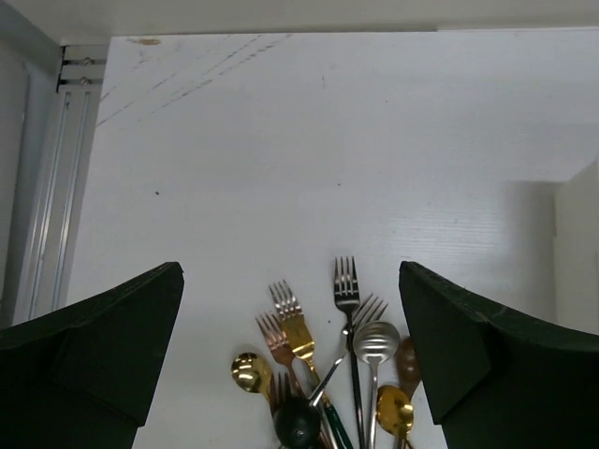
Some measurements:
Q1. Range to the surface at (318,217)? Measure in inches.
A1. 16.4 in.

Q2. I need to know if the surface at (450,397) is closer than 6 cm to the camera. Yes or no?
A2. No.

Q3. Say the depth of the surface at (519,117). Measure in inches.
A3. 16.0 in.

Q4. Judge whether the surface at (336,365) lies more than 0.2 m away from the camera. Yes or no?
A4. Yes.

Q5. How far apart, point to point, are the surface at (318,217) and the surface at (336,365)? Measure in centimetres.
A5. 16.1 cm.

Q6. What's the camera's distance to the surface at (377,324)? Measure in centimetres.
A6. 37.0 cm.

